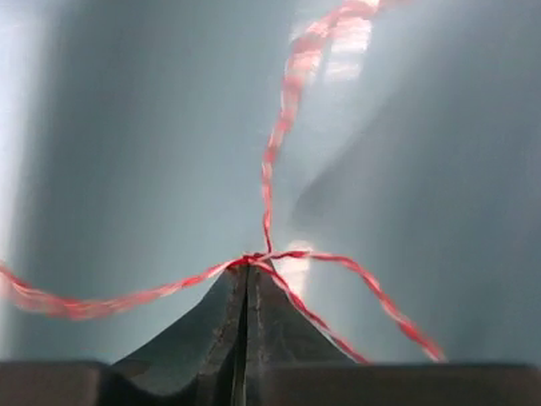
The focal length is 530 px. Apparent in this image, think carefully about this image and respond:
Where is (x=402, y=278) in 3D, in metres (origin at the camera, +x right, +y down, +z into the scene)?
(0.043, 0.024, 0.170)

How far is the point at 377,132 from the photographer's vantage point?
6.37 inches

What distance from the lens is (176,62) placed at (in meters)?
0.168

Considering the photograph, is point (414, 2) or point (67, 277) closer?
point (414, 2)

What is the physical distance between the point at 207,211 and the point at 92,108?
0.172 ft

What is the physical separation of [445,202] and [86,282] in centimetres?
12.9

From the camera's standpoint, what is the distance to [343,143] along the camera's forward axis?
0.165m

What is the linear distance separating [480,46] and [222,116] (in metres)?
0.079

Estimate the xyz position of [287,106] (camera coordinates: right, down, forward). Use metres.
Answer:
(0.005, -0.030, 0.164)

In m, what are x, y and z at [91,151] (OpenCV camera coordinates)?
(-0.061, -0.018, 0.181)

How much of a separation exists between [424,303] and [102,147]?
119mm

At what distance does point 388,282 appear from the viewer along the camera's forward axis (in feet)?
0.563

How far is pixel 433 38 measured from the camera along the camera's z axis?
0.153m

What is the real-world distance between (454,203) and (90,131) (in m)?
0.122

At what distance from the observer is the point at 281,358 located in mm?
79

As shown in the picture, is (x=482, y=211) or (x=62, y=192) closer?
(x=482, y=211)

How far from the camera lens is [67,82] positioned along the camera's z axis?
178 mm

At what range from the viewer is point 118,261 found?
7.41 inches

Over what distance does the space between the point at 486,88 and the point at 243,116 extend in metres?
0.073

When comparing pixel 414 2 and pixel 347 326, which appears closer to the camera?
pixel 414 2

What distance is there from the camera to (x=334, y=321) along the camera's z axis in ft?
0.588
